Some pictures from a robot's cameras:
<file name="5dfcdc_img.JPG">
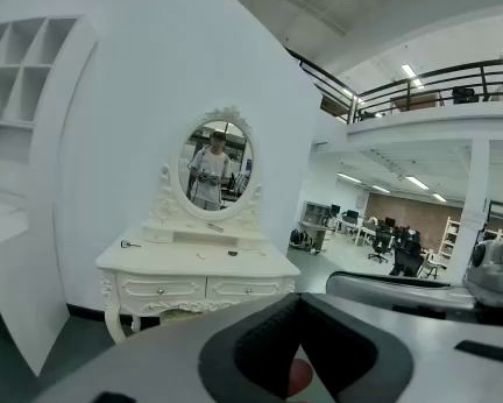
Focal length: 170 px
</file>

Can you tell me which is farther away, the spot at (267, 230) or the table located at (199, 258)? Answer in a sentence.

The spot at (267, 230) is the more distant one.

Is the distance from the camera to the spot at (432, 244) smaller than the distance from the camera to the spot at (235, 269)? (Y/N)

N

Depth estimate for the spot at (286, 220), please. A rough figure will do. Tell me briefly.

1.3 metres.

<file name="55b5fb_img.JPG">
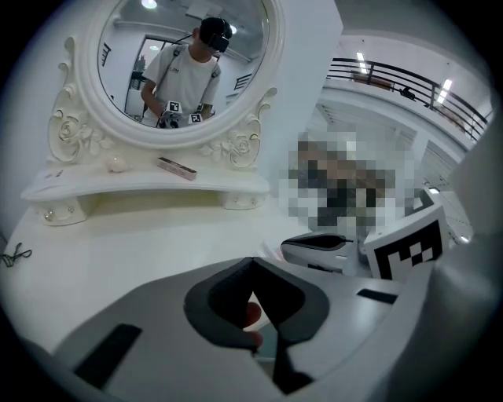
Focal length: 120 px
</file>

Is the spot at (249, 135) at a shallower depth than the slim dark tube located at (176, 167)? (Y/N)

N

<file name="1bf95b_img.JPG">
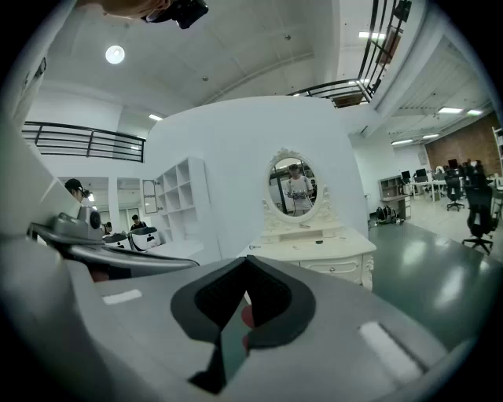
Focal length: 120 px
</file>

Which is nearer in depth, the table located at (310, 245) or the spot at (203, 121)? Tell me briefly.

The table located at (310, 245), by the look of it.

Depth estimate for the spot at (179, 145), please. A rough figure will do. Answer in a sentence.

I'd say 1.8 metres.

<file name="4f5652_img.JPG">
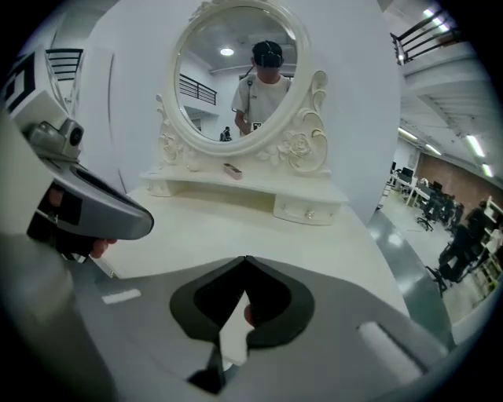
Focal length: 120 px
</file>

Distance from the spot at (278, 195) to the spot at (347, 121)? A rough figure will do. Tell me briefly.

Somewhere around 0.3 metres.

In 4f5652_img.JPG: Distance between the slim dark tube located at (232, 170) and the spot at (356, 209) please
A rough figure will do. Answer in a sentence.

My estimate is 0.5 metres.

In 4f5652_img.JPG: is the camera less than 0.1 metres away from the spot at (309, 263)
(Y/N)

N

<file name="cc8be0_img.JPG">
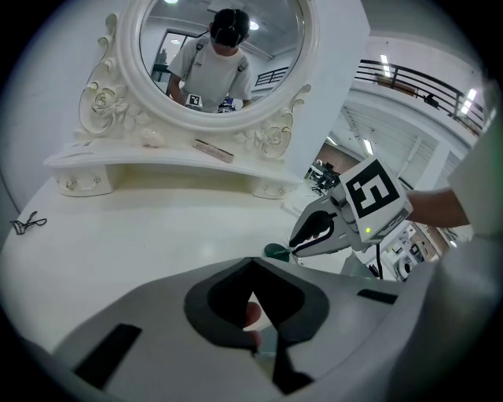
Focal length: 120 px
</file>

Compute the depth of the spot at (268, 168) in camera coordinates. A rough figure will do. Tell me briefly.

Estimated at 0.4 metres.

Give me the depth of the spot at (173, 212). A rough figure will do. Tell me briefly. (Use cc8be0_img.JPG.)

Close to 0.2 metres.

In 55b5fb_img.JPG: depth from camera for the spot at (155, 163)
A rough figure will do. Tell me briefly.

Depth: 0.3 metres.

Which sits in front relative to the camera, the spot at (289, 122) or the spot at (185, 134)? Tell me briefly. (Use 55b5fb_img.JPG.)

The spot at (185, 134), it seems.

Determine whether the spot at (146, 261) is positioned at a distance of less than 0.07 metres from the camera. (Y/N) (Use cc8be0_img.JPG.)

N

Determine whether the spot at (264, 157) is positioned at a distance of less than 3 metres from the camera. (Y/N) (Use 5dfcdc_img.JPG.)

Y

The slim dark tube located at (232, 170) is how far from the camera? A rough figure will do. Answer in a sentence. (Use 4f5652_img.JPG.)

The depth is 0.3 metres.

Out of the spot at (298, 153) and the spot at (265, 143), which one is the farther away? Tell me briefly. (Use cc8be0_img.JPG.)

The spot at (298, 153), by depth.

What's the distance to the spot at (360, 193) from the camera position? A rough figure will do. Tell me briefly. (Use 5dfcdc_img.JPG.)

About 4.4 metres from the camera.

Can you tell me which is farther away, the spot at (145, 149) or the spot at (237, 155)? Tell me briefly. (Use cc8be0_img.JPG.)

Probably the spot at (237, 155).

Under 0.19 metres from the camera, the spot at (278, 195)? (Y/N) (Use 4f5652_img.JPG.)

N

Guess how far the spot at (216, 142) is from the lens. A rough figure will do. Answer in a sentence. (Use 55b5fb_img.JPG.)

It's 0.3 metres away.

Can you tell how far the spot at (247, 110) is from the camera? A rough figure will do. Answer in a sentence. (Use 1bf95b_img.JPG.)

It's 1.2 metres away.

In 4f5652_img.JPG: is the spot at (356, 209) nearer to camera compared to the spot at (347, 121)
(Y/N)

N

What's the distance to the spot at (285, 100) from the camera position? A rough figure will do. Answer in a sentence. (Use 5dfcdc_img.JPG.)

It's about 1.2 metres away.

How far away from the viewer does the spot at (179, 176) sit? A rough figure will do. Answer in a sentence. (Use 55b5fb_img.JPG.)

I'd estimate 0.3 metres.

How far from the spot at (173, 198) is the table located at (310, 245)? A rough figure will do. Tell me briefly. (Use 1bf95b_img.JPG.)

Best guess: 1.9 metres.

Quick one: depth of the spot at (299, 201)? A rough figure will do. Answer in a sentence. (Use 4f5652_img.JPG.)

I'd estimate 0.3 metres.

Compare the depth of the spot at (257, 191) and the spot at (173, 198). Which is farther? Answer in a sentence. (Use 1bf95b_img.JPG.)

I'd go with the spot at (173, 198).

